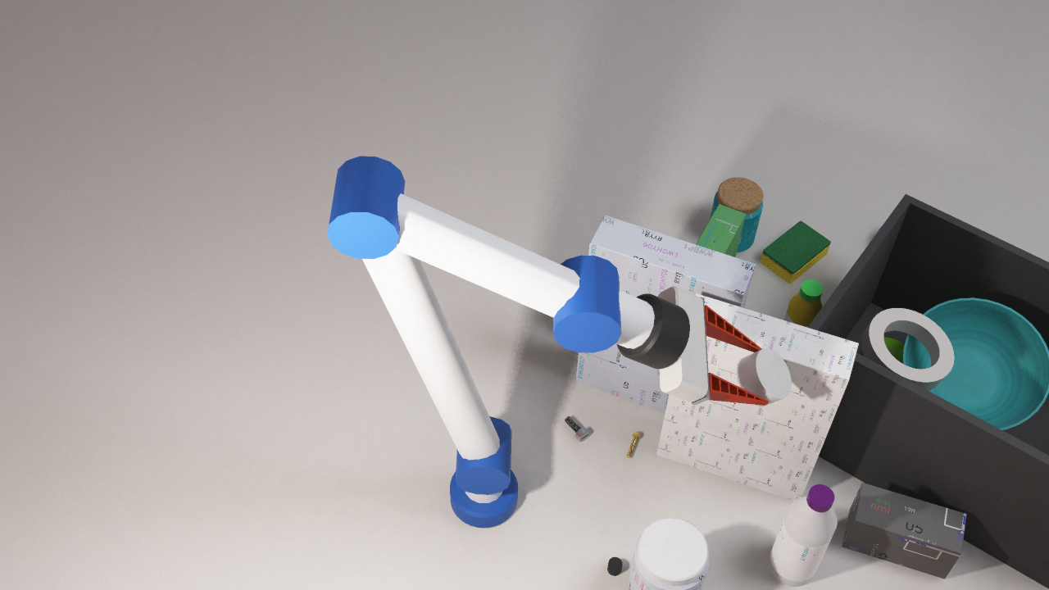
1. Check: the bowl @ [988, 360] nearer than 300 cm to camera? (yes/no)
Yes.
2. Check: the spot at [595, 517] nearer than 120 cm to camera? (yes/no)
No.
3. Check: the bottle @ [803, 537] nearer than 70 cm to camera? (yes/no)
No.
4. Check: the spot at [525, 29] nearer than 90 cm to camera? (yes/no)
No.
